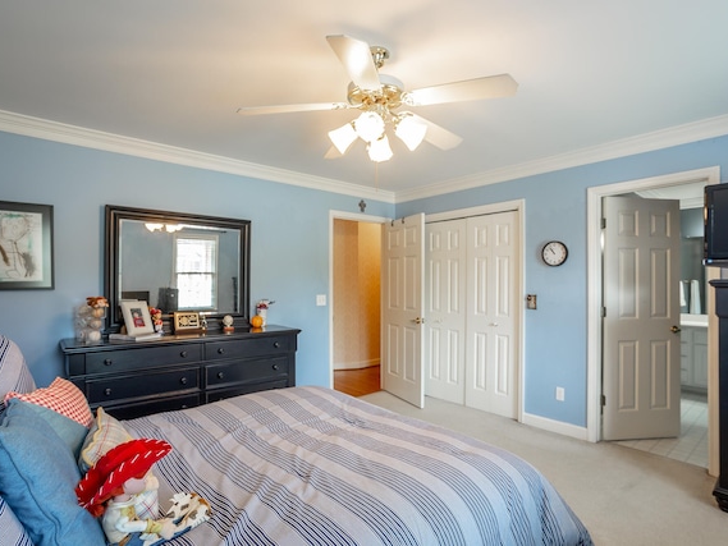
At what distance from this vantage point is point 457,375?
4.42 metres

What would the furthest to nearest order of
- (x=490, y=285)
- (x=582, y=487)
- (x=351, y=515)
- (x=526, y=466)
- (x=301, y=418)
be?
(x=490, y=285)
(x=582, y=487)
(x=301, y=418)
(x=526, y=466)
(x=351, y=515)

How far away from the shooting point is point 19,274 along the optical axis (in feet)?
9.01

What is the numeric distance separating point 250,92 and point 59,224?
5.67 ft

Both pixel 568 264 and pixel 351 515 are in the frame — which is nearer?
pixel 351 515

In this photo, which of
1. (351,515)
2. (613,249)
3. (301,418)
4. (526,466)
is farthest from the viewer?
(613,249)

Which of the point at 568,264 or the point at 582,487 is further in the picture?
the point at 568,264

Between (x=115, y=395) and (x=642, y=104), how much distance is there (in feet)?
12.4

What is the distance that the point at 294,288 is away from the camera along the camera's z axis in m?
4.14

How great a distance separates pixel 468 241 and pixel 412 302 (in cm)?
90

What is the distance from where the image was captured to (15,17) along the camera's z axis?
5.58 feet

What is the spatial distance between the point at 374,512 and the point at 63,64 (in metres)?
2.48

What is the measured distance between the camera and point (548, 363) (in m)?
3.62

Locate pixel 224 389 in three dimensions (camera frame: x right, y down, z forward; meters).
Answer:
(-1.07, 0.89, 3.16)

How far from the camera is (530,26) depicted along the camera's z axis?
1710 millimetres

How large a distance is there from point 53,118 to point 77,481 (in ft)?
8.67

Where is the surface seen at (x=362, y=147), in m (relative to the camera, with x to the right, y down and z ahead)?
(-0.01, -1.02, 3.31)

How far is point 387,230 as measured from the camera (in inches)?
192

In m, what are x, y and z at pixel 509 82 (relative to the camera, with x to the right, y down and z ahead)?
(0.57, -0.75, 1.59)

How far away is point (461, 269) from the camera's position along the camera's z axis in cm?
435

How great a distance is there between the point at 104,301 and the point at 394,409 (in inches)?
110

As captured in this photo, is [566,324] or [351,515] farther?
[566,324]

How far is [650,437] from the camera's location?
3403mm
